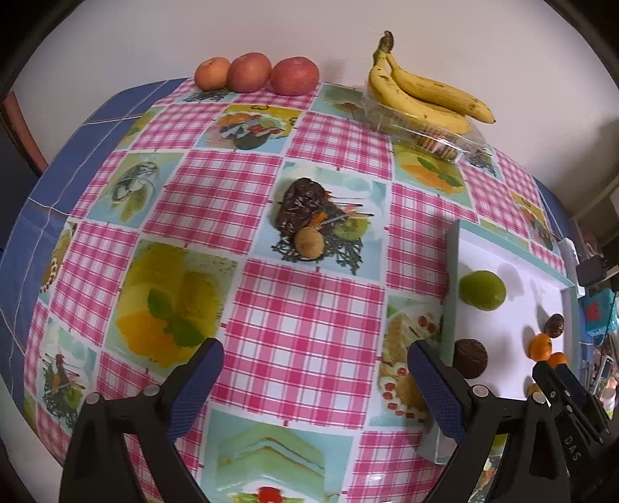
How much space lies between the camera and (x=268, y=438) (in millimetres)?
146

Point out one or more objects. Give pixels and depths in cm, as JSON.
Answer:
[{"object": "desk", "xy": [302, 309], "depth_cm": 18.7}, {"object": "small brownish fruit", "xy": [308, 242], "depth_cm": 19.1}]

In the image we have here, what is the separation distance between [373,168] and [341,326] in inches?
7.01

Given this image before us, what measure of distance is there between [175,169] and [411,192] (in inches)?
10.77

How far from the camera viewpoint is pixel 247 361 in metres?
0.167

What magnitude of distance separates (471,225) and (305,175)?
18.4 cm

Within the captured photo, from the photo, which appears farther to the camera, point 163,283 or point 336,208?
point 336,208

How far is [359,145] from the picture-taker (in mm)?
261

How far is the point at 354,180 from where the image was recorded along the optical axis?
0.239 metres

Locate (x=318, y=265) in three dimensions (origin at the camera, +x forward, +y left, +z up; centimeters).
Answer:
(20.2, -0.5, 0.6)

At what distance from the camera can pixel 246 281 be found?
0.191 metres

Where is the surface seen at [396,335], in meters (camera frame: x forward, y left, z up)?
(0.188, -0.070, -0.053)

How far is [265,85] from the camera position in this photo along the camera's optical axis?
0.322 m

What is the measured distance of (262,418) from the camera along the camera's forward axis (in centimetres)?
15.2

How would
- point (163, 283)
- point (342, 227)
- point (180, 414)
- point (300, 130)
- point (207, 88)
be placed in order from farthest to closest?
point (207, 88), point (300, 130), point (342, 227), point (163, 283), point (180, 414)

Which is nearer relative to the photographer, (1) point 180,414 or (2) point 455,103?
(1) point 180,414

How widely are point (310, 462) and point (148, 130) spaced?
0.455 metres

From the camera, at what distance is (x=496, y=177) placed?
301mm
